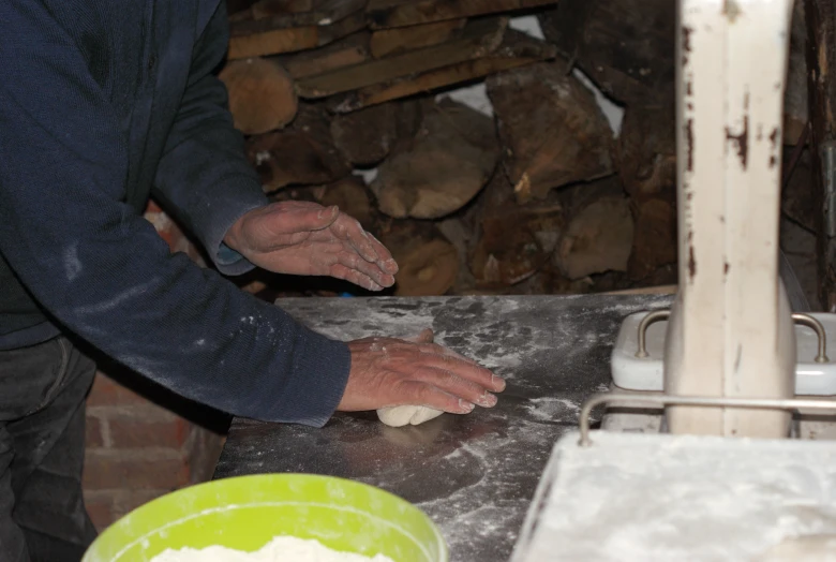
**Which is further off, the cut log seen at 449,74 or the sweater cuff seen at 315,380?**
the cut log

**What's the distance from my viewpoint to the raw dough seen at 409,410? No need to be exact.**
5 ft

